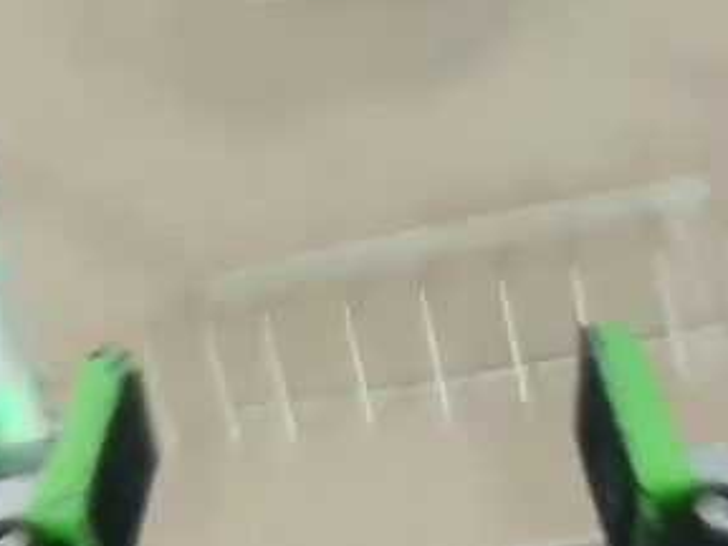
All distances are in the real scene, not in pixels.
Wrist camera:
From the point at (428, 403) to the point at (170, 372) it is 16.7 cm.
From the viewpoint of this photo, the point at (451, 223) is 51.1 cm away.
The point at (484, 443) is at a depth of 52.5 cm.
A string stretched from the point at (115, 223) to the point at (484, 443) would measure 26.6 cm.
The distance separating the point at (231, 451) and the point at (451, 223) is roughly 20.3 cm.
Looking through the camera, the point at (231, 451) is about 57.2 cm away.
